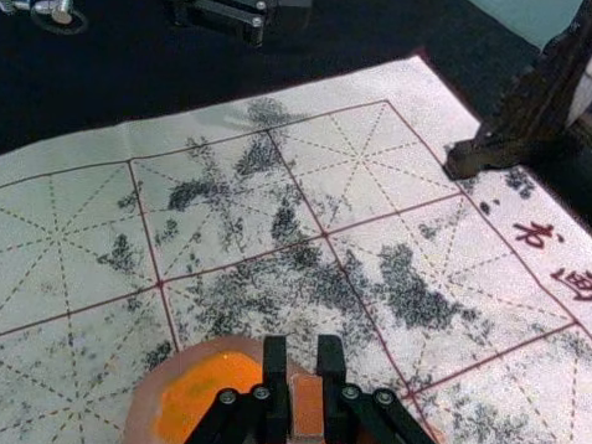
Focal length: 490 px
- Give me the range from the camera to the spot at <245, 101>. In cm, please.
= 36.5
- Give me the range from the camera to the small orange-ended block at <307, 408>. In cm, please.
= 14.2
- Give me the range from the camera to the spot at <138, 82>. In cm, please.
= 37.1
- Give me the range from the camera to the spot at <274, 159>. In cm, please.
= 32.8
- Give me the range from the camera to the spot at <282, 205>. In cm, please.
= 30.3
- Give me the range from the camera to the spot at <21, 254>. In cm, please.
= 27.3
